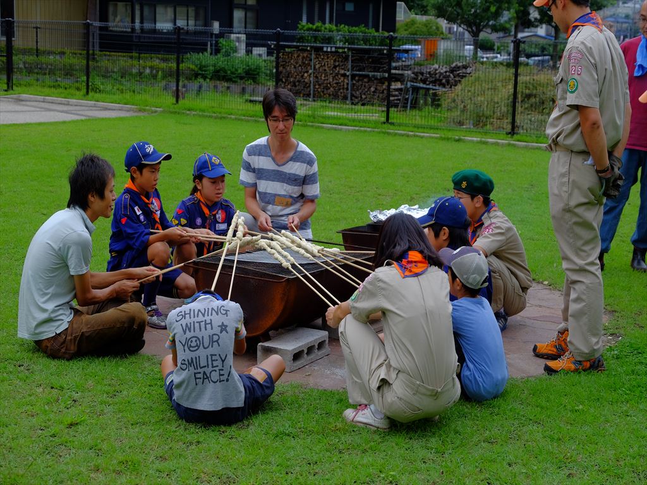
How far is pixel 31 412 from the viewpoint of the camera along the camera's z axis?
13.2 ft

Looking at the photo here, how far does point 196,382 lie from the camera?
12.6 feet

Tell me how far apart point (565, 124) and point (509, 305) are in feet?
5.01

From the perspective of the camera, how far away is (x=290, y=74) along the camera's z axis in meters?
19.0

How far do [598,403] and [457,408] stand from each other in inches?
31.9

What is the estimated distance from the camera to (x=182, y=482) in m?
3.38

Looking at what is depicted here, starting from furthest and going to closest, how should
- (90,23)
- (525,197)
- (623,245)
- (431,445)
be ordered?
(90,23) > (525,197) > (623,245) > (431,445)

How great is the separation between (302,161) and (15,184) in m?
4.97

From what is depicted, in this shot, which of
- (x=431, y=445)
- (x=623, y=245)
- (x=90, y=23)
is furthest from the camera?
(x=90, y=23)

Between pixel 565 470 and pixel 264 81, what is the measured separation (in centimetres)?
1620

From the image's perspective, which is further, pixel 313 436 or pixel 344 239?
pixel 344 239

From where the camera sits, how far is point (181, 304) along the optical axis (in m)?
6.12

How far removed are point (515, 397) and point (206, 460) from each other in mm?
1847

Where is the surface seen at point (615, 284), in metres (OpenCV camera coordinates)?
(2.58, 0.37, 6.77)

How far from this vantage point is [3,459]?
353 cm

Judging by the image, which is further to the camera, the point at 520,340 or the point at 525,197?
the point at 525,197

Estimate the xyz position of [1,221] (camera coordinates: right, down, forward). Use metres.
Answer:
(-3.29, -0.21, 7.83)

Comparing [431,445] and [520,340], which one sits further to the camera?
[520,340]

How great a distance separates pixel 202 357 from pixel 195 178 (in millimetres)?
2425

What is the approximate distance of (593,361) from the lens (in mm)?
4793

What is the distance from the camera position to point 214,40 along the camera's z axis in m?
18.7

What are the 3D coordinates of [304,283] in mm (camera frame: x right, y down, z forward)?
(-117, 257, 4832)

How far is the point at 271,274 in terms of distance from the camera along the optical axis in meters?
4.79
